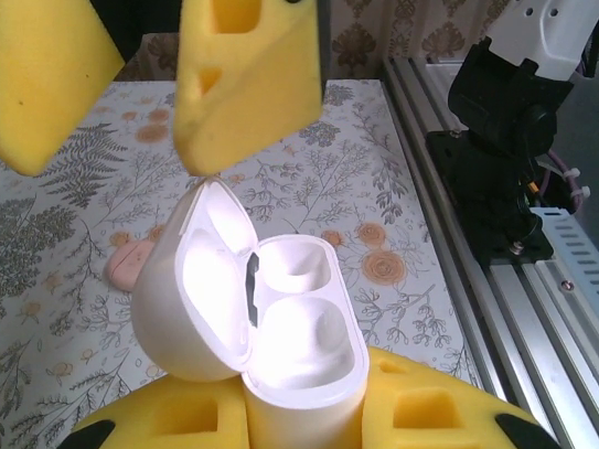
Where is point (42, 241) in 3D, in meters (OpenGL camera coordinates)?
(-0.246, -0.016, -0.407)

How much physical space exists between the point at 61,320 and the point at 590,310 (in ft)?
1.437

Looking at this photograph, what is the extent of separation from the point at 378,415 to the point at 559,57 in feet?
1.165

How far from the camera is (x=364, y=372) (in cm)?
6.8

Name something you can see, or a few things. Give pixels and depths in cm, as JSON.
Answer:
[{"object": "case", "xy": [298, 333], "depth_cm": 7.8}, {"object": "pink disc", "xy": [125, 265], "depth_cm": 36.3}]

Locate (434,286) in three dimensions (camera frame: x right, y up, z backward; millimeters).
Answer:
(117, -54, -376)

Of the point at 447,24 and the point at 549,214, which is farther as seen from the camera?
the point at 447,24

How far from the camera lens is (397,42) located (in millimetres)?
653

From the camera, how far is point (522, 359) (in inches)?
13.31

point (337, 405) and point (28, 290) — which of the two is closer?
point (337, 405)

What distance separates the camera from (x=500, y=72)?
0.347m

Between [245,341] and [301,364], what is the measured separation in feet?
0.036

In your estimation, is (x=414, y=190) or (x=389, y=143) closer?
(x=414, y=190)

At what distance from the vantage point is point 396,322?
35.1 cm

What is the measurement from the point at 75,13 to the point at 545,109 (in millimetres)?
351

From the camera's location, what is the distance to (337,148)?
0.512 meters

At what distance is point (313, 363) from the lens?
74 millimetres

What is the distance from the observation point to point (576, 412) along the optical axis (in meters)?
0.306
